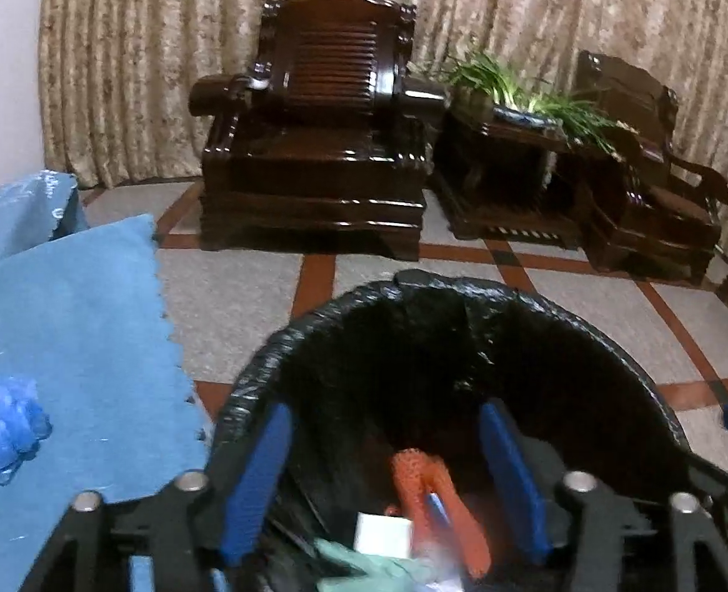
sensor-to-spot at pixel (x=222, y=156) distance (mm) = 1159
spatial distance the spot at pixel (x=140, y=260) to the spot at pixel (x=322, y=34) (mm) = 1563
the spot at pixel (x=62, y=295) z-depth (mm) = 331
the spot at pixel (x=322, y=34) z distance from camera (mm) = 1453
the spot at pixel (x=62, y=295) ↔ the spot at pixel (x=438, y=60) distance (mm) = 1838
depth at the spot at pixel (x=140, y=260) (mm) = 391
